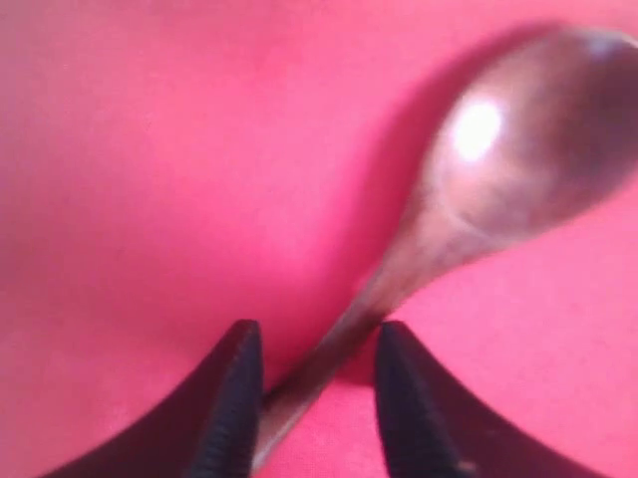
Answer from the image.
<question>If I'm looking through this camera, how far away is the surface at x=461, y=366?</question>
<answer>The camera is 12.4 centimetres from the surface at x=461, y=366.</answer>
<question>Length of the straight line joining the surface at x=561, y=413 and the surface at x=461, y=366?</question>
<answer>Close to 2.6 centimetres.</answer>
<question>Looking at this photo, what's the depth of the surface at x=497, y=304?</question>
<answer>The depth is 12.1 centimetres.</answer>
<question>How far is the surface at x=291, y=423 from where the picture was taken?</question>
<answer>The depth is 12.1 centimetres.</answer>
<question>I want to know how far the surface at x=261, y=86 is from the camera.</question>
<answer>12.5 centimetres, roughly.</answer>
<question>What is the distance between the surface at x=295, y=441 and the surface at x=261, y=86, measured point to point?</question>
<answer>Around 9.3 centimetres, point to point.</answer>
